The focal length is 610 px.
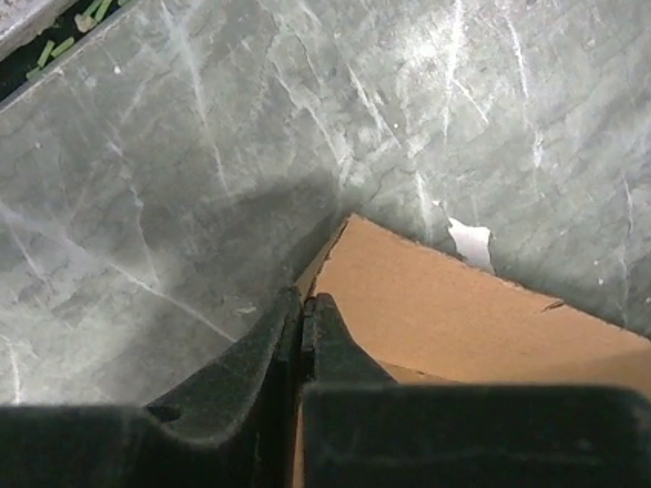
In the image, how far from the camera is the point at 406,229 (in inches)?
7.29

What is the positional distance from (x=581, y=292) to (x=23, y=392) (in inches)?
7.53

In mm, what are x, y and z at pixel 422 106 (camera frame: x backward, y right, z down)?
(-163, 27, -37)

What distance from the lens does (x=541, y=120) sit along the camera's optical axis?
0.172 metres

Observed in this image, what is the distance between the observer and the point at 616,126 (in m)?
0.177

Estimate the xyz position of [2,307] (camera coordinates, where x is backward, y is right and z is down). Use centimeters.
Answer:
(-17.7, -9.5, 1.9)

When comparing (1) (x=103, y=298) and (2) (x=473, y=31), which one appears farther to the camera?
(1) (x=103, y=298)

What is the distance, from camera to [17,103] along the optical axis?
145 millimetres

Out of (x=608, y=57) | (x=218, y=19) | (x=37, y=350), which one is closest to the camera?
(x=218, y=19)

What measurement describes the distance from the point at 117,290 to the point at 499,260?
0.121 m

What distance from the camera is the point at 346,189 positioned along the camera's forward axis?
0.571ft

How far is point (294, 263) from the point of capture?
0.608 ft

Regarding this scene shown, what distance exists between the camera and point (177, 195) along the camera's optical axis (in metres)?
0.166

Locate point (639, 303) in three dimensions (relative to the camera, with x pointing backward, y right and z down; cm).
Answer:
(-22.1, 11.6, 2.2)

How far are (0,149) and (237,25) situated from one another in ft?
0.222

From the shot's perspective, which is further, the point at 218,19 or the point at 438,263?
the point at 438,263

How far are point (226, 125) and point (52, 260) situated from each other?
64mm

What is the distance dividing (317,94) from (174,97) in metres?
0.036

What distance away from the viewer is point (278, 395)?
0.286 ft

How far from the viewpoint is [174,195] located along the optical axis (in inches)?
6.54

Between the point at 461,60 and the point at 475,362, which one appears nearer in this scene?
the point at 461,60

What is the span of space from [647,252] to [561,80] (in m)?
0.079

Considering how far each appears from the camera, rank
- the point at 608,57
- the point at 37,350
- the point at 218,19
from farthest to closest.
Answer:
the point at 37,350 → the point at 608,57 → the point at 218,19
